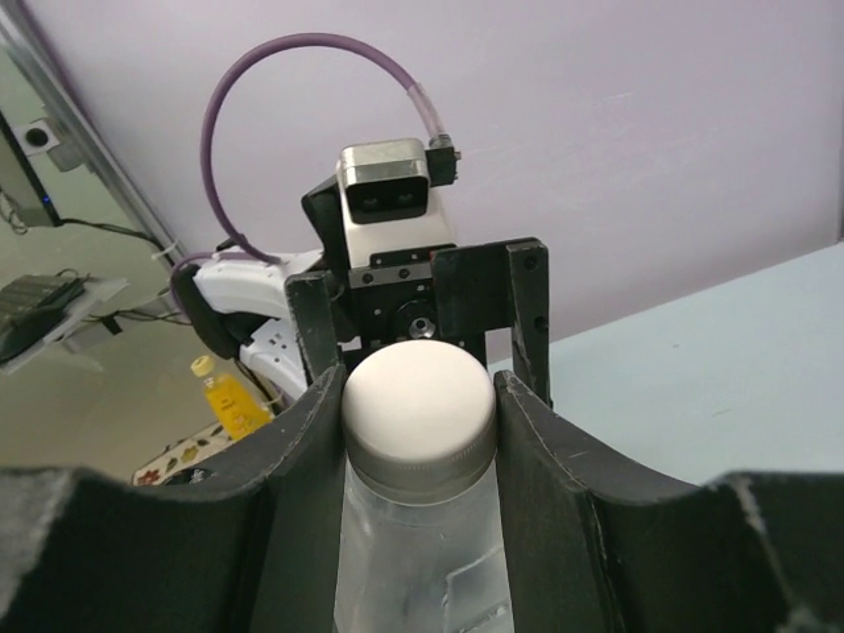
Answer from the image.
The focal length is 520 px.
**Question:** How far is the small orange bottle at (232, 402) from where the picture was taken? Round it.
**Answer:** 79 cm

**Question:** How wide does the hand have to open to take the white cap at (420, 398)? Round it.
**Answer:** 4 cm

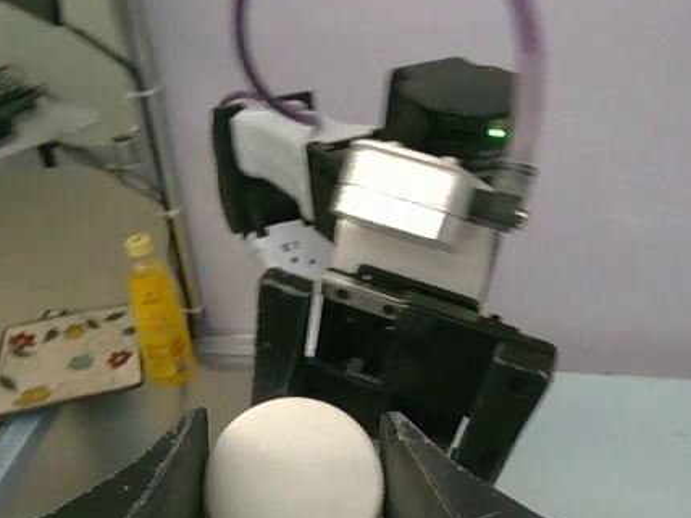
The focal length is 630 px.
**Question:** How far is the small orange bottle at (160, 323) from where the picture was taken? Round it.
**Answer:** 83 cm

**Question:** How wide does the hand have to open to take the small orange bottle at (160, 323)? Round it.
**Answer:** 6 cm

